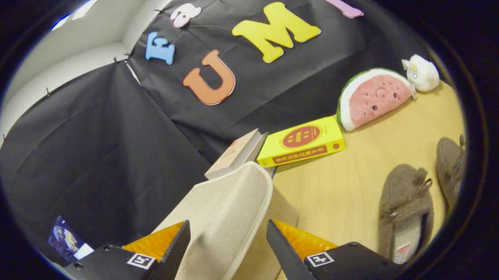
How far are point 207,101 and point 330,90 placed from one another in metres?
0.683

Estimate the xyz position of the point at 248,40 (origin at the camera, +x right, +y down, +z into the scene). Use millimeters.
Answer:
(12, -590, 655)

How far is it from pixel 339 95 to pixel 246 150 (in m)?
0.516

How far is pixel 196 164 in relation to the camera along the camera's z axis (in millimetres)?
1037

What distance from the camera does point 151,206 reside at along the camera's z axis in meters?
0.777

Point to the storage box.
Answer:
(280,207)

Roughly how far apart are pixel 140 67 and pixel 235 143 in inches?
50.22

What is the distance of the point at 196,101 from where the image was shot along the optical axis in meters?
0.949

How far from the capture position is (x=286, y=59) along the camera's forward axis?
2.093 ft

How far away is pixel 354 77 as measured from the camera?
1.176 feet

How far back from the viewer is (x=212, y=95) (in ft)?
2.895

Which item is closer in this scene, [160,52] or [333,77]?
[333,77]

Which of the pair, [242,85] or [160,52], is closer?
[242,85]

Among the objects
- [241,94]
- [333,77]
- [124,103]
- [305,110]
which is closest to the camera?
[333,77]

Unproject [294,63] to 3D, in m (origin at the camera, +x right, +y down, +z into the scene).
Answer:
(0.218, -0.409, 0.631)

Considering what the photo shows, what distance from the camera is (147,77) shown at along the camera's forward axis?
3.402ft

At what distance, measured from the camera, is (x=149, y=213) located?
2.441ft

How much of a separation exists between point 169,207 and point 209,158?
19.10 inches
